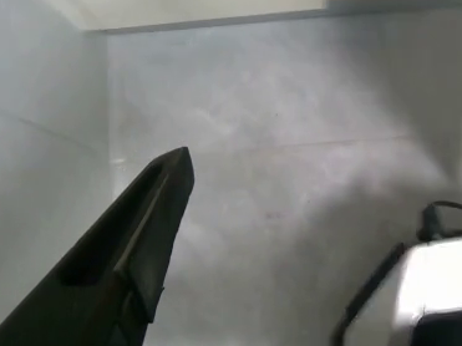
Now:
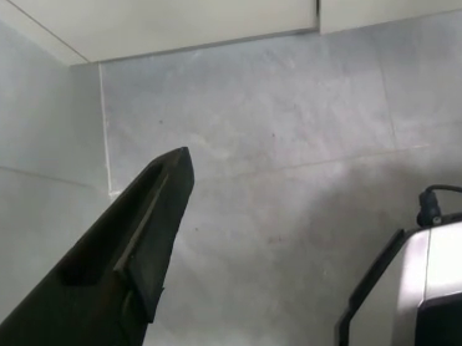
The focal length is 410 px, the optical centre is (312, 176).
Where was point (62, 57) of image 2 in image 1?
[78, 22]
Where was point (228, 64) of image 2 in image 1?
[237, 43]
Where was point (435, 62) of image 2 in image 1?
[439, 54]
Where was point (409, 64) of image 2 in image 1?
[414, 54]
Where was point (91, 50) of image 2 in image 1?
[106, 15]
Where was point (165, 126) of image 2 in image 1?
[171, 99]
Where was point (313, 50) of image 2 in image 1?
[320, 35]
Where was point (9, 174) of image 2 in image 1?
[18, 125]
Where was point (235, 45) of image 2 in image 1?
[246, 25]
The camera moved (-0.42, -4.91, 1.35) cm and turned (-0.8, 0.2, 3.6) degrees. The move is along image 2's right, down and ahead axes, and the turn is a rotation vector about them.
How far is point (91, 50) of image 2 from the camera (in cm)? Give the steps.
Match in image 1: (106, 15)
Lens distortion: small
Without the rotation = (106, 15) rotated by (0.8, -0.2, -3.6) degrees = (93, 21)
Parallax in y = 21 - 50 = -29 px
Pixels from centre = 21 - 176 = -155 px
Depth = (focal length · move down - pixels from centre · move ahead) / parallax = (410 · (-4.91) - (-155) · 1.35) / (-29) = (-2013.1 - (-209.25)) / (-29) = -1803.85 / (-29) = 62.2 cm
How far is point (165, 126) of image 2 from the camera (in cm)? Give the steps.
Match in image 1: (171, 99)
Lens distortion: small
Without the rotation = (171, 99) rotated by (0.8, -0.2, -3.6) degrees = (164, 102)
Parallax in y = 102 - 126 = -24 px
Pixels from centre = 102 - 176 = -74 px
Depth = (focal length · move down - pixels from centre · move ahead) / parallax = (410 · (-4.91) - (-74) · 1.35) / (-24) = (-2013.1 - (-99.9)) / (-24) = -1913.2 / (-24) = 79.7 cm
